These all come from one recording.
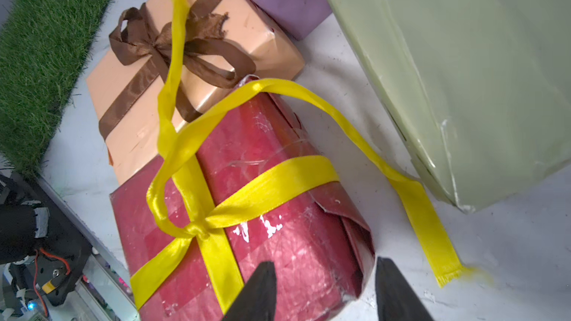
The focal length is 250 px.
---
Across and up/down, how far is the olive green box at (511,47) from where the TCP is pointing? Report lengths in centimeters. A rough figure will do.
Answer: right 9 and up 7
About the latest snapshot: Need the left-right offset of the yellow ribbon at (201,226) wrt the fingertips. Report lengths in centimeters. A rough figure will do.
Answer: left 7
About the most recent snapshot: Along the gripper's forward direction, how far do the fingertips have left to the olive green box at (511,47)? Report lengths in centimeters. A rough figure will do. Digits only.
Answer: 6
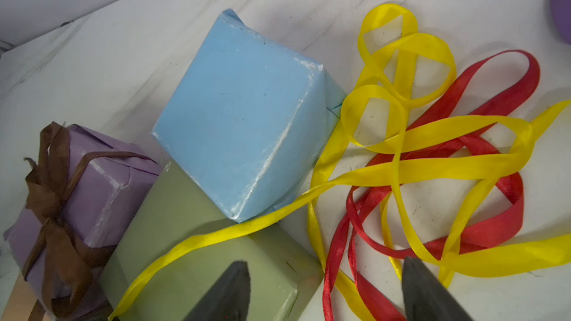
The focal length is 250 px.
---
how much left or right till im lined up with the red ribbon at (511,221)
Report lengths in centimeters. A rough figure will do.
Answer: right 14
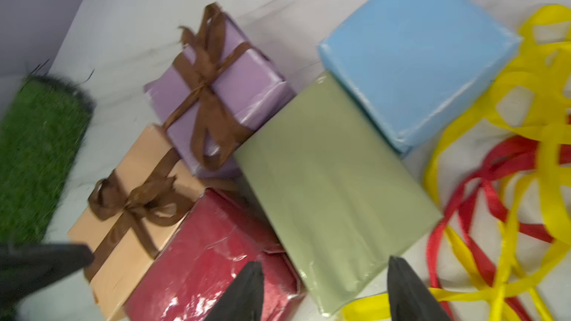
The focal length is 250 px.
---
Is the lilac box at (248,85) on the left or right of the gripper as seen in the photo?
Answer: left
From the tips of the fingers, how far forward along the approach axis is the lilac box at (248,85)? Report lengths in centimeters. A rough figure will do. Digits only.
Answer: 20
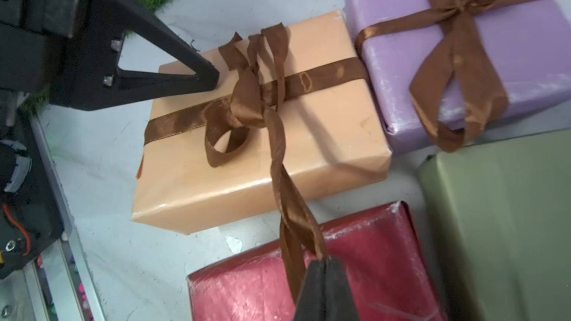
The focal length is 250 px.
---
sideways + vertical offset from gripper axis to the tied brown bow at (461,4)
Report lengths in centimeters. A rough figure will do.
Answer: right 9 and up 8
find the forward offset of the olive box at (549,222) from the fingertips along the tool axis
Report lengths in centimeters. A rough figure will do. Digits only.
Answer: 4
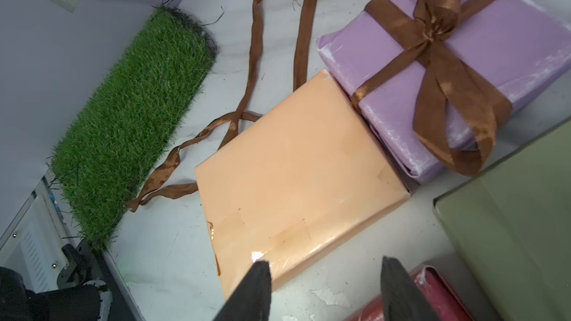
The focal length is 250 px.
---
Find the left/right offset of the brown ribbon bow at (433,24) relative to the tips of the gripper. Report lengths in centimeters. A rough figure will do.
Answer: right 8
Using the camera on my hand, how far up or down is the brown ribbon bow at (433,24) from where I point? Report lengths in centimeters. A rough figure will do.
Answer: up 7
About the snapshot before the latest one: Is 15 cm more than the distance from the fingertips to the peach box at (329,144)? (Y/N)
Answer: Y
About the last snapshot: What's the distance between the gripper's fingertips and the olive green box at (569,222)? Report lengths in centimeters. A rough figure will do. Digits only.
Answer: 14
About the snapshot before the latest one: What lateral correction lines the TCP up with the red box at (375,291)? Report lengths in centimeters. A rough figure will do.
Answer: right 3
